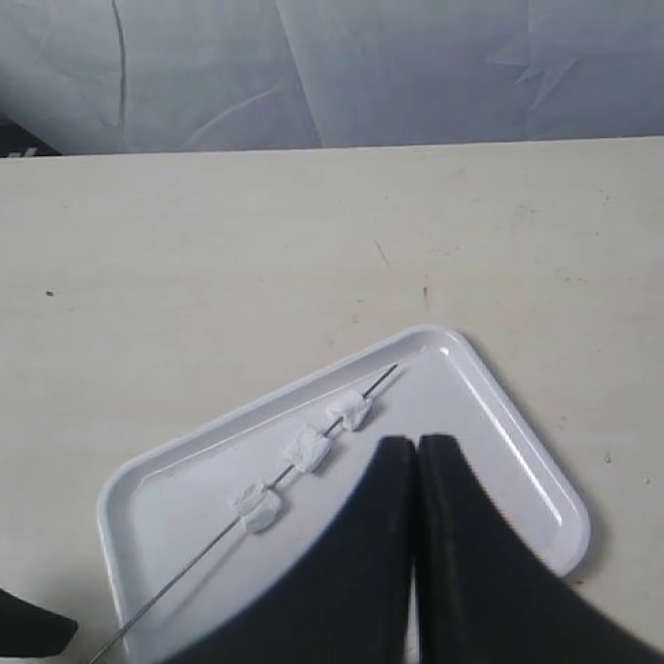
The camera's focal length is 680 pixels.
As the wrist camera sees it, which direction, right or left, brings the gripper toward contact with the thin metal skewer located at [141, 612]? left
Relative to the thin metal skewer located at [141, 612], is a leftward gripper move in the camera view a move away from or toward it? toward
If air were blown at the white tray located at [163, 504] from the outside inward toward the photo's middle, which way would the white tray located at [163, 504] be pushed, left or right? right
